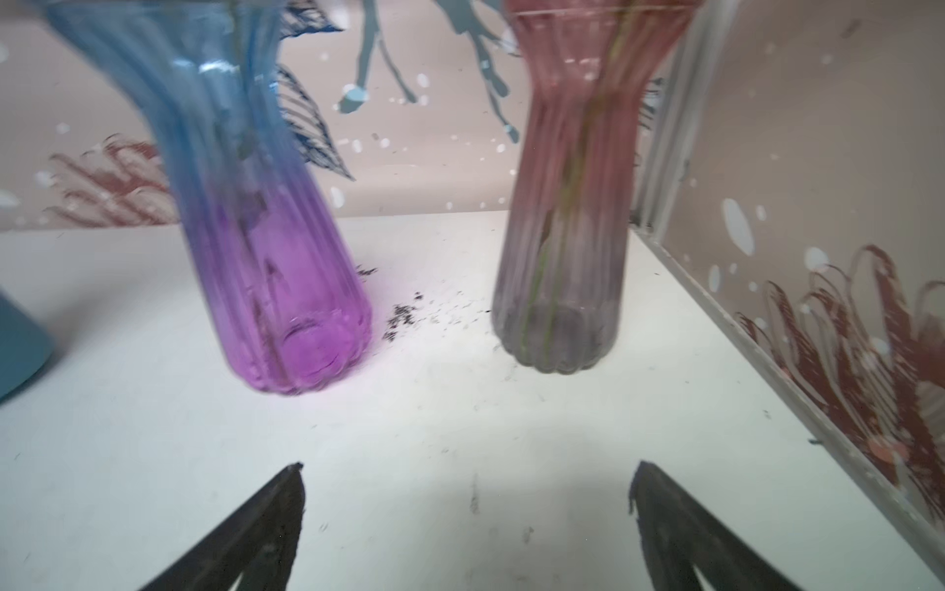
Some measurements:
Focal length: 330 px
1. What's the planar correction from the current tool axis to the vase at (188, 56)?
4.7 inches to the left, 4.2 inches up
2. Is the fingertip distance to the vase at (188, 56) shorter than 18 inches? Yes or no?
Yes
